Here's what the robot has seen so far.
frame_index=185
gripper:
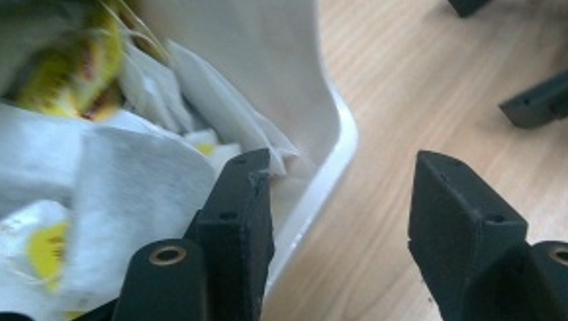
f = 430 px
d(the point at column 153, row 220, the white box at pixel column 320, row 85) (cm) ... 6.1
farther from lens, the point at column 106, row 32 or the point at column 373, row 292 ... point at column 373, row 292
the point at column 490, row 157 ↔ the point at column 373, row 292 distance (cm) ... 8.7
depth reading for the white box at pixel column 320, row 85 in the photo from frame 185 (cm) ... 12.8
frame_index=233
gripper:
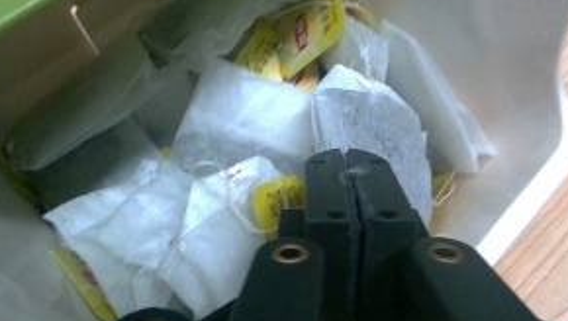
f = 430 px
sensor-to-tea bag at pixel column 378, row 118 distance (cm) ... 11.4
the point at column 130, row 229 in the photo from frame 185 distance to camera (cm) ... 11.2
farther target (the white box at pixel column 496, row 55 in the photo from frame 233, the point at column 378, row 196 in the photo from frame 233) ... white box at pixel column 496, row 55 in the photo from frame 233
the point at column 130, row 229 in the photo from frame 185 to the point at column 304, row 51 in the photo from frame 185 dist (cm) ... 6.8
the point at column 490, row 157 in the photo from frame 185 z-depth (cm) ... 19.5
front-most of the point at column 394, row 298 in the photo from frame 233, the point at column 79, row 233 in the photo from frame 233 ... point at column 394, row 298 in the photo from frame 233
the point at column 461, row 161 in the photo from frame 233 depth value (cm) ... 14.0
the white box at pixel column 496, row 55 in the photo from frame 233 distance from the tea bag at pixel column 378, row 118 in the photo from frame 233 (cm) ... 4.1
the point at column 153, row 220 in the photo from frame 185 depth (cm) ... 11.5
